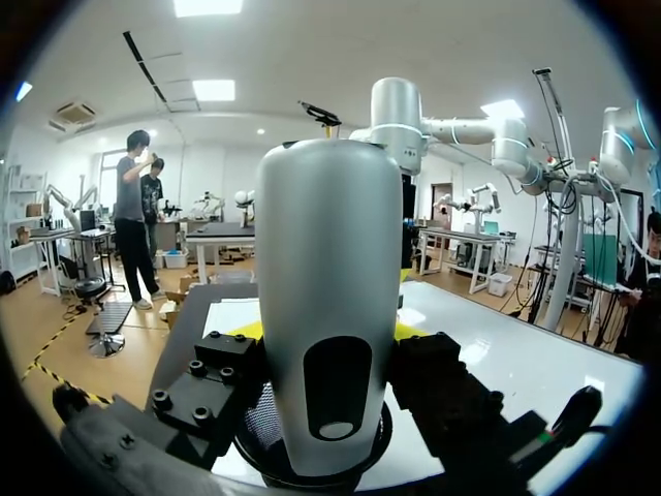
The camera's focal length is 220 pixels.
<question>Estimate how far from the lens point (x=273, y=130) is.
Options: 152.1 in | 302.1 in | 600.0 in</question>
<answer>152.1 in</answer>
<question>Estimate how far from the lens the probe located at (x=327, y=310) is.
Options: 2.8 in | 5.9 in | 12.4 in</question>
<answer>2.8 in</answer>
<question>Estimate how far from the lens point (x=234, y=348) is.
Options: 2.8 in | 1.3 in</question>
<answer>2.8 in</answer>
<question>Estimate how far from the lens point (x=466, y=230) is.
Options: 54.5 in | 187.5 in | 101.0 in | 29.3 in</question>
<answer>187.5 in</answer>
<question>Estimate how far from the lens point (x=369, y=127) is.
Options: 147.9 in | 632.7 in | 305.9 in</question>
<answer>147.9 in</answer>
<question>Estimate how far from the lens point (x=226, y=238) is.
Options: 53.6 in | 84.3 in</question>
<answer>53.6 in</answer>
